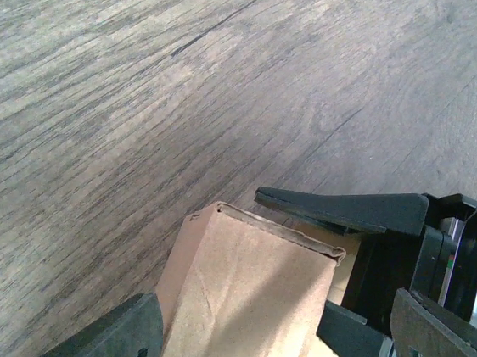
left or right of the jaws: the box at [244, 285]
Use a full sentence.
From the hand's current position, the box at [244, 285] is to the left.
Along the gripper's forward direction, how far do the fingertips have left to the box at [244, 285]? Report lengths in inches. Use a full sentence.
The remaining forward travel before the fingers are even with the box at [244, 285] is 1.1 inches.
